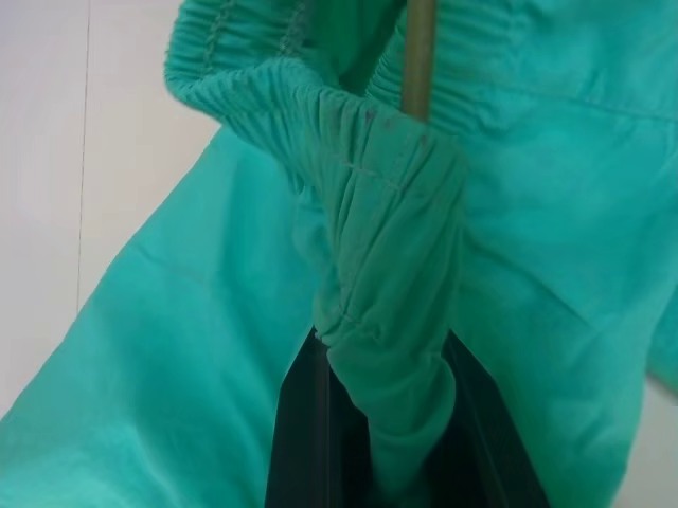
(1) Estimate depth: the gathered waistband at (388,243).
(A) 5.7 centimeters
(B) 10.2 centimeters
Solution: (A) 5.7 centimeters
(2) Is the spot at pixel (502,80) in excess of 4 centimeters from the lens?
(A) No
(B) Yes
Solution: (B) Yes
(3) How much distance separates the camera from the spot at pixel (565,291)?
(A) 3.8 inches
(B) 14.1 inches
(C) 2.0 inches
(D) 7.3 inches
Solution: (A) 3.8 inches
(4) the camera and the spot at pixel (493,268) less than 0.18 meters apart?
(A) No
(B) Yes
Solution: (B) Yes
